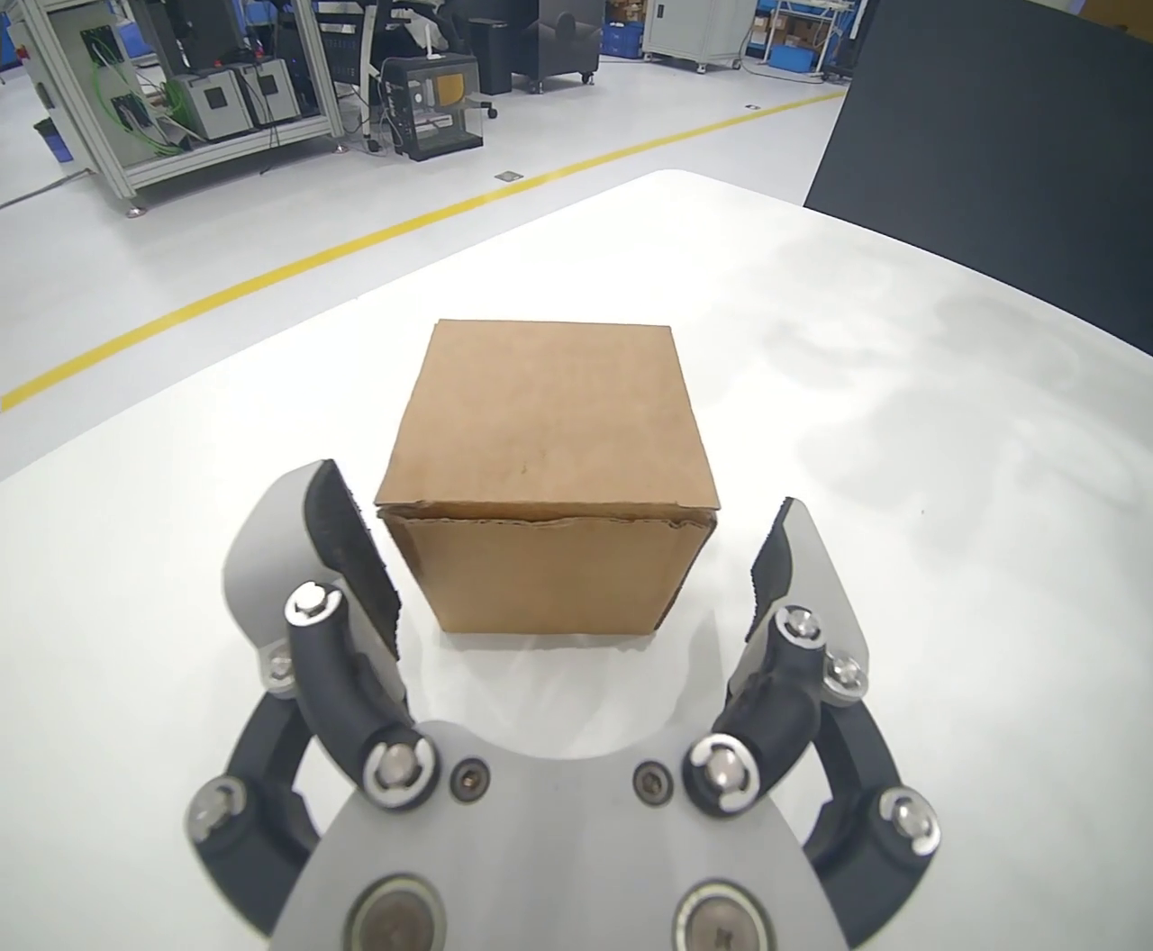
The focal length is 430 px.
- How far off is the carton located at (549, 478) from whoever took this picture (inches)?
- approximately 4.2 in
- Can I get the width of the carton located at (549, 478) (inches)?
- approximately 3.2 in
